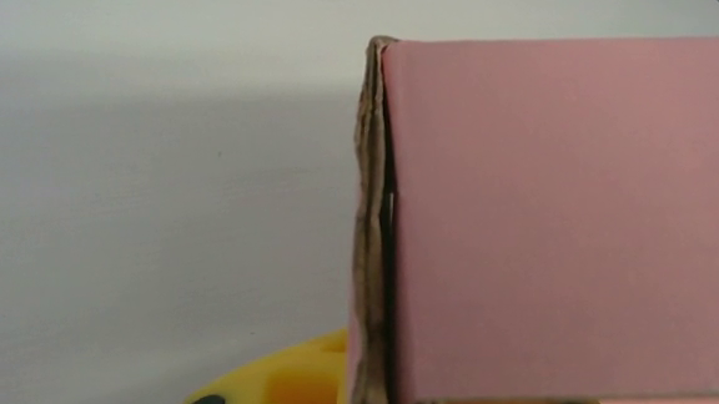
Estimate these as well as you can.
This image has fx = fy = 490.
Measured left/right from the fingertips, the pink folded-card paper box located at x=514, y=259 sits 1.3 cm to the right.
